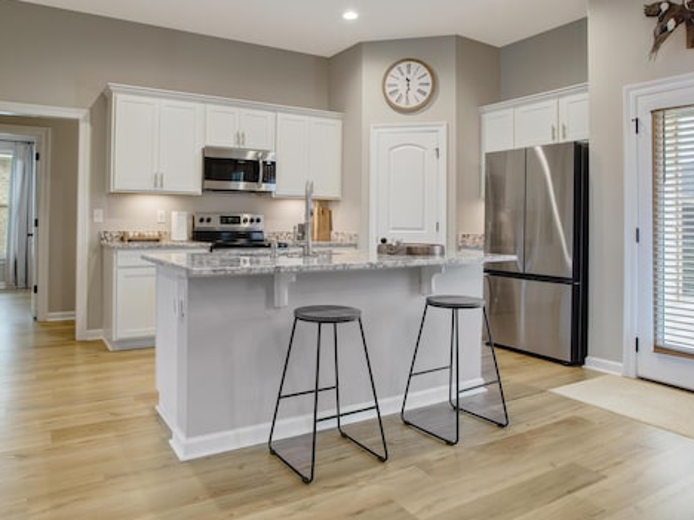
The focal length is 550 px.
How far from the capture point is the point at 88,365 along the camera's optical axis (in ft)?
13.4

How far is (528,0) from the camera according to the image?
15.2 feet

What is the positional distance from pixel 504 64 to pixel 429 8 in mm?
1349

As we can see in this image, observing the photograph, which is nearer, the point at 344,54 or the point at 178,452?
the point at 178,452

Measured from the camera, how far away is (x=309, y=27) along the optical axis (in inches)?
204

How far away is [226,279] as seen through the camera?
8.38ft

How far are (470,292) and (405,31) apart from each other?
118 inches

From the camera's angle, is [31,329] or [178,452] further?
[31,329]

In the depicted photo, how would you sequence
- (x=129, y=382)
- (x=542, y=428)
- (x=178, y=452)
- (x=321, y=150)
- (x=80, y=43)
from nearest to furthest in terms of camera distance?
(x=178, y=452)
(x=542, y=428)
(x=129, y=382)
(x=80, y=43)
(x=321, y=150)

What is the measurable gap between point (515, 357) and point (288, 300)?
8.39ft

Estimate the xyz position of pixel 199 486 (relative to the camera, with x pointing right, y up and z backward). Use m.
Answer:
(-0.60, -0.93, -2.20)

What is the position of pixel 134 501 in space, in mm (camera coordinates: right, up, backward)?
(-824, -935, -2067)

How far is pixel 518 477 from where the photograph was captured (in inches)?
92.9

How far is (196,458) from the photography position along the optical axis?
2.46 meters

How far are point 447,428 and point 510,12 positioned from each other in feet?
12.3

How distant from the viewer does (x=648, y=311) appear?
3.85 m

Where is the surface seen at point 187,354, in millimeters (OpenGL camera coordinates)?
(-731, -435, -2464)

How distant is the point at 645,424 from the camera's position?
3.04m

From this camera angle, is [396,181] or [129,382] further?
[396,181]

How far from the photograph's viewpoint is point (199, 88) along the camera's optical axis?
210 inches

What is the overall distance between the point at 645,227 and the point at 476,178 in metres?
1.98

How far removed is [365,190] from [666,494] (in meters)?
3.92

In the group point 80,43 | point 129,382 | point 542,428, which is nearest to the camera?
point 542,428
